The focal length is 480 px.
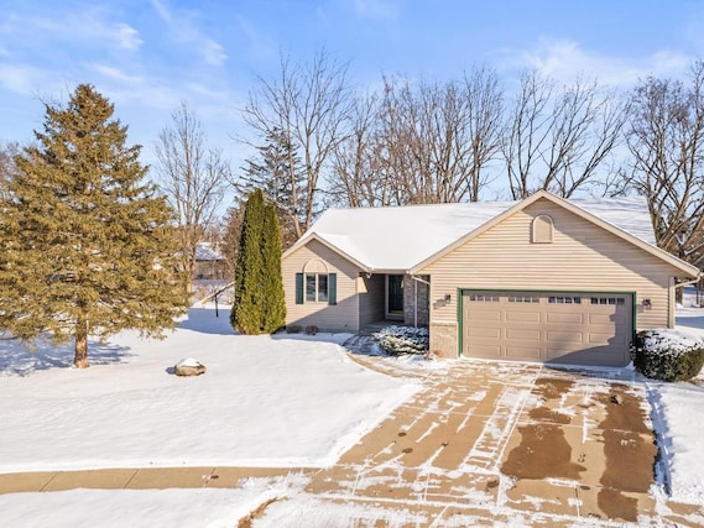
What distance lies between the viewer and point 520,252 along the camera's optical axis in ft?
43.1

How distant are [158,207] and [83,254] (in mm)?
2089

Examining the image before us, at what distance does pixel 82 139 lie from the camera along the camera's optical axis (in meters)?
12.0

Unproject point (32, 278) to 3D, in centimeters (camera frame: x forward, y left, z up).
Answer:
(1132, 728, -34)

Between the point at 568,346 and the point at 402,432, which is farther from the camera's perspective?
the point at 568,346

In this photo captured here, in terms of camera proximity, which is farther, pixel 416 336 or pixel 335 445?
pixel 416 336

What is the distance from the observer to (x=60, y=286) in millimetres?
11480

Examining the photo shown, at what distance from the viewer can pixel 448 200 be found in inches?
1257

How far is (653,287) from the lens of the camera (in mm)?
11874

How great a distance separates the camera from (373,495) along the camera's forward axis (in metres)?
5.93

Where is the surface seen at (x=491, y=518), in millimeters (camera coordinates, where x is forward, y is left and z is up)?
(5315, -1553, -2823)

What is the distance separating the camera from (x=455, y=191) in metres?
32.0

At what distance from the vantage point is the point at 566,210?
41.4 feet

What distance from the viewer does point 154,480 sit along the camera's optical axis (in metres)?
6.55

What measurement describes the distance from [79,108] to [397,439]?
10.8 m

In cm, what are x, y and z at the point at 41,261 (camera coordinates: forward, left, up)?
(1134, 710, 6)

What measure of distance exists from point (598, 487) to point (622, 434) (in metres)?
2.22

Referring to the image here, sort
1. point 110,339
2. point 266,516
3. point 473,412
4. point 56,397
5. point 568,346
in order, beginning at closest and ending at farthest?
1. point 266,516
2. point 473,412
3. point 56,397
4. point 568,346
5. point 110,339

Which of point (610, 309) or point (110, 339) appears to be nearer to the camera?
point (610, 309)

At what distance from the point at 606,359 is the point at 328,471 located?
8.93m

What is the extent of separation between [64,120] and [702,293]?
1720 inches

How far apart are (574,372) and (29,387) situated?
1300 cm

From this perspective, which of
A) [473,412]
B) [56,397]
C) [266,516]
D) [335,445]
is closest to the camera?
[266,516]
